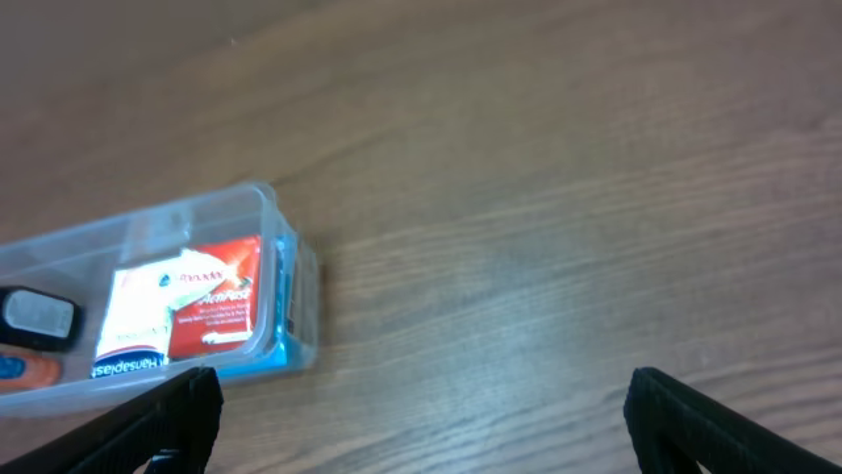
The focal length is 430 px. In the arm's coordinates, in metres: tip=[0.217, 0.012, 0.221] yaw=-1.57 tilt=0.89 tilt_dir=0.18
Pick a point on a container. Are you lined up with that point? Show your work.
Container: pixel (62, 263)
Where the gripper would land if it went straight down: (490, 423)
Offset right in the image ~ -0.369 m
Offset up in the image ~ 0.130 m
Image right, in the arm's axes = (cos(yaw), sin(yaw)) = (cos(-1.57), sin(-1.57)) = (0.001, -1.000)
Image up, in the arm's axes = (-sin(yaw), cos(yaw)) = (1.000, 0.001)
Move = offset right * image right + offset up * image up = -0.369 * (0.001, -1.000) + 0.130 * (1.000, 0.001) = (0.130, 0.369) m
New position = tip + move = (0.217, 0.012) + (0.130, 0.369) = (0.347, 0.381) m
Length of the move = sqrt(0.130**2 + 0.369**2) = 0.391 m
Lined up (within 0.02 m)? 0.391 >= 0.02, so no
